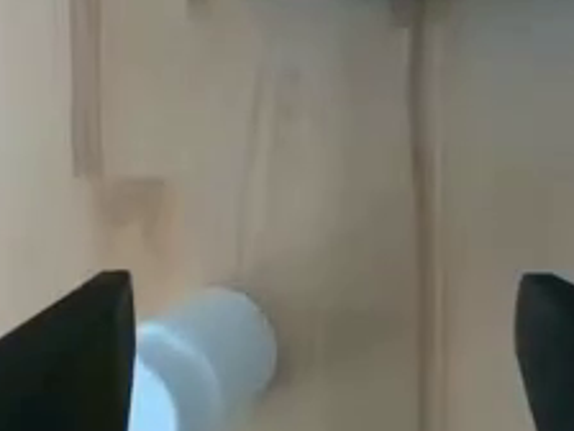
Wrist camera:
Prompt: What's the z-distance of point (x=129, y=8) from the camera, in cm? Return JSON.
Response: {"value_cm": 27.1}

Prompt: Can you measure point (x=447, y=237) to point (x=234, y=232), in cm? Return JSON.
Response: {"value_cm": 6.8}

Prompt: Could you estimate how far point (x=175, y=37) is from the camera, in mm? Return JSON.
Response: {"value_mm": 268}

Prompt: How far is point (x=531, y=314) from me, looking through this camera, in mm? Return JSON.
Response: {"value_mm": 103}

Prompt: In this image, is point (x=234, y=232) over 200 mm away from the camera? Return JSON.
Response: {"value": true}

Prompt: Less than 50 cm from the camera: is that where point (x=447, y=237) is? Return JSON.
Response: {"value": true}

